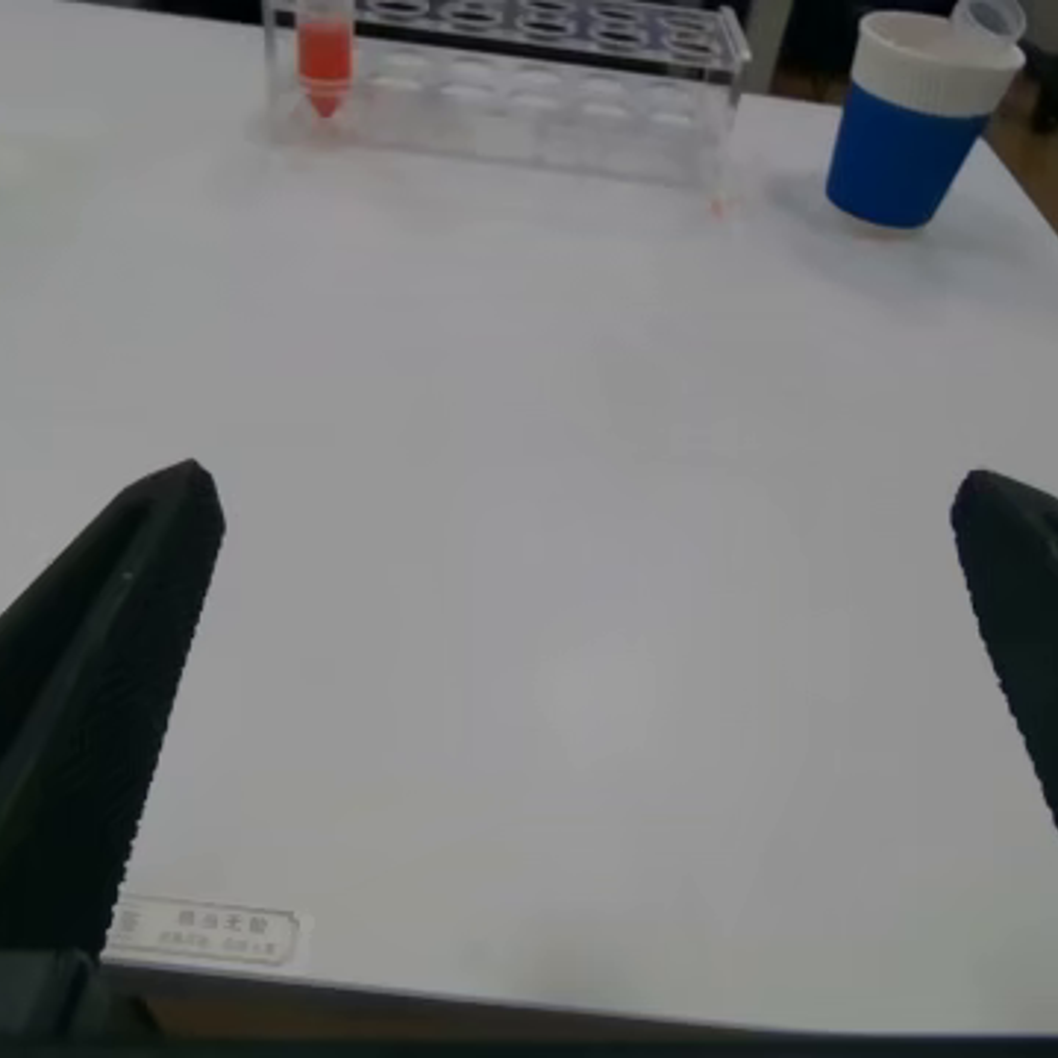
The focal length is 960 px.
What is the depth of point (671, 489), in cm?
34.1
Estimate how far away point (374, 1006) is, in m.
0.213
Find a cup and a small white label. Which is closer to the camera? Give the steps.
Cup: pixel (930, 74), depth: about 43.7 cm
Small white label: pixel (160, 927), depth: about 21.5 cm
Depths: 21.5 < 43.7
Closer to the camera: small white label
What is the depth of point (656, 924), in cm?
22.9
